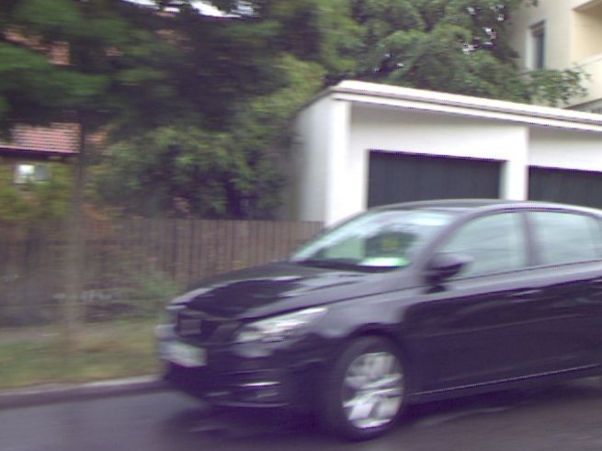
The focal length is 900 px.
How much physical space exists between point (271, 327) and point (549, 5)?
21.5 meters

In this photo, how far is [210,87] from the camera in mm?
8345

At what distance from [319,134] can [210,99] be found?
5.06 meters

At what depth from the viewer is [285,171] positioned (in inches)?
591

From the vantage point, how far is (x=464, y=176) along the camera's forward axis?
14.5m

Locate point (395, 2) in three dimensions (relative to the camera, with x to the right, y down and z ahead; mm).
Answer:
(2433, -5574, 23247)

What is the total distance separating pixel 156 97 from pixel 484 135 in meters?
7.41

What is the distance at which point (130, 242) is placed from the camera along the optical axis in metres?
12.3

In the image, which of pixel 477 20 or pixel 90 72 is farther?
pixel 477 20

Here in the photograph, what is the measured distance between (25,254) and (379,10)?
47.0 feet

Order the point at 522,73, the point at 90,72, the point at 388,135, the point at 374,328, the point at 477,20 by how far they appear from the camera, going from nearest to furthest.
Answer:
the point at 374,328 → the point at 90,72 → the point at 388,135 → the point at 522,73 → the point at 477,20

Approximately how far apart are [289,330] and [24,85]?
9.84 feet

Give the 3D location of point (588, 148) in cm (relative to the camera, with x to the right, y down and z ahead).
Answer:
(480, -125, 1518)

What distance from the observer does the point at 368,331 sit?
19.3ft

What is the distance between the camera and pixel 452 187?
14339 millimetres

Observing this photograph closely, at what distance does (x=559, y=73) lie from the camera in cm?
2170

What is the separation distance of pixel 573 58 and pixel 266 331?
1917 cm

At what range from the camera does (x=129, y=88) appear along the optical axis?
8.52 m

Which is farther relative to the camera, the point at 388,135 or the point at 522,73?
the point at 522,73

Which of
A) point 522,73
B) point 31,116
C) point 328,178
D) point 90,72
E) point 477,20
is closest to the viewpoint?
point 31,116

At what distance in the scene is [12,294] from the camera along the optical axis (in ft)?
36.4

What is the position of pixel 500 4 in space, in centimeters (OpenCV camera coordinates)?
(596, -639, 2691)

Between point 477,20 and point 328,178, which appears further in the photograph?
point 477,20
